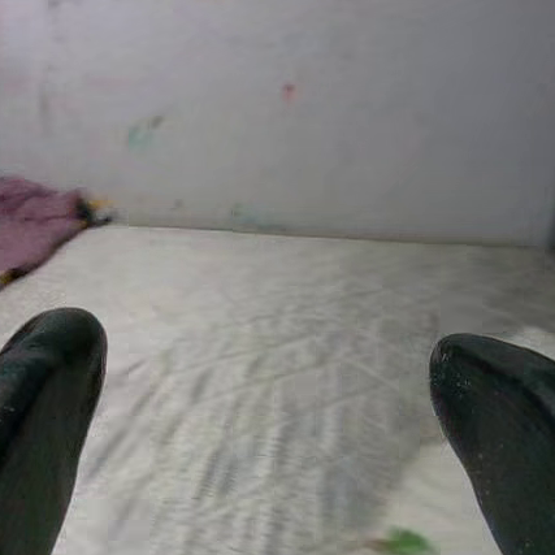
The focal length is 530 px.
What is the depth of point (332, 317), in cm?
102.4
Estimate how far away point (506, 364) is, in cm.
8.1
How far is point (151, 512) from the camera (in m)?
0.593
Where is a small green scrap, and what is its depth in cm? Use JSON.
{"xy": [407, 545], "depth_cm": 40.5}
